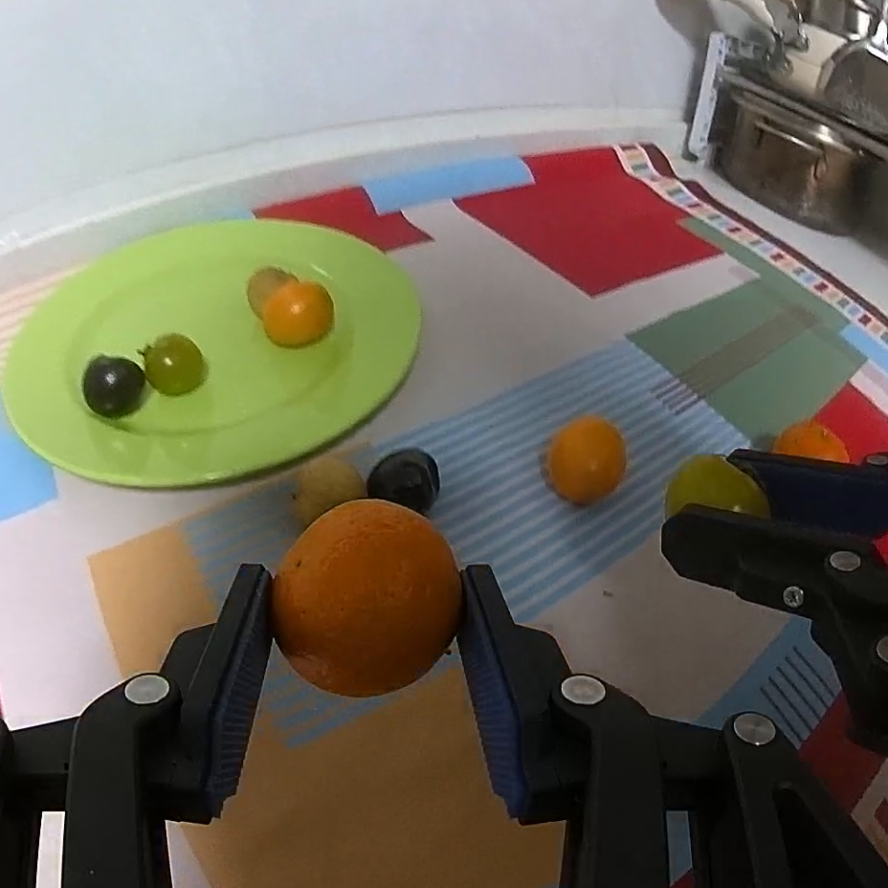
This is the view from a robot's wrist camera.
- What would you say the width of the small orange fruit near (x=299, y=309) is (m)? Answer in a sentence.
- In reality, the small orange fruit near (x=299, y=309) is 0.035 m wide.
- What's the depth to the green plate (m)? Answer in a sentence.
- By my estimate, the green plate is 0.261 m from the camera.
